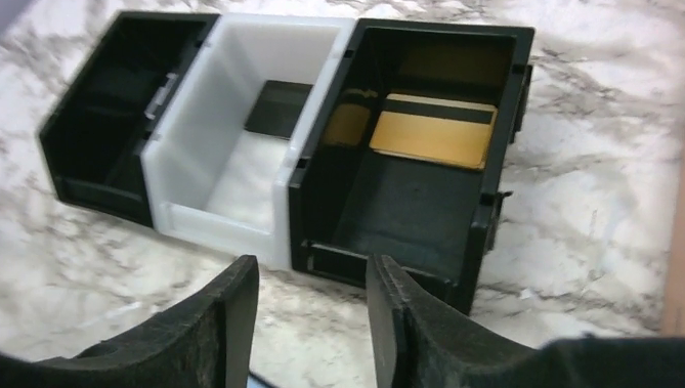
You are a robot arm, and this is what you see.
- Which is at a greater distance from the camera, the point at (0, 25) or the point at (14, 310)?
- The point at (0, 25)
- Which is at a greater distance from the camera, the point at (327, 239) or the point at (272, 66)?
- The point at (272, 66)
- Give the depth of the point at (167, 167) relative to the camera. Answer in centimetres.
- ~33.1 cm
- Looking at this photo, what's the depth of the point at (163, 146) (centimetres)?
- ~32.3 cm
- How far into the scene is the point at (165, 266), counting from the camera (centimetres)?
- ~36.4 cm
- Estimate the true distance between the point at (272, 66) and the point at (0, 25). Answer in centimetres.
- ~50.4 cm
